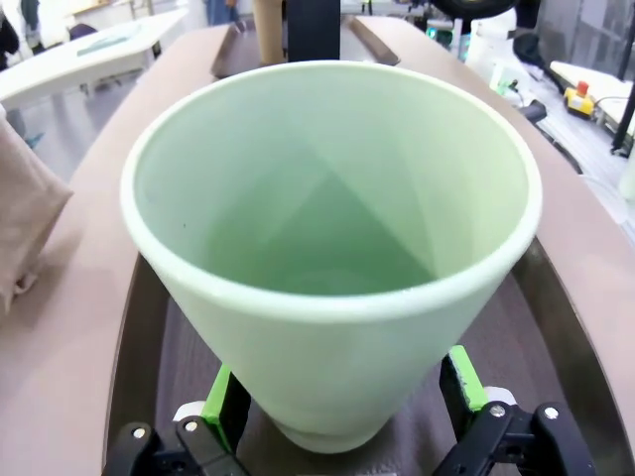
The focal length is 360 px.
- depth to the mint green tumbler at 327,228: 13.5 cm
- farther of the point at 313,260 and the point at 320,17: The point at 320,17
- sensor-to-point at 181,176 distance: 9.1 cm
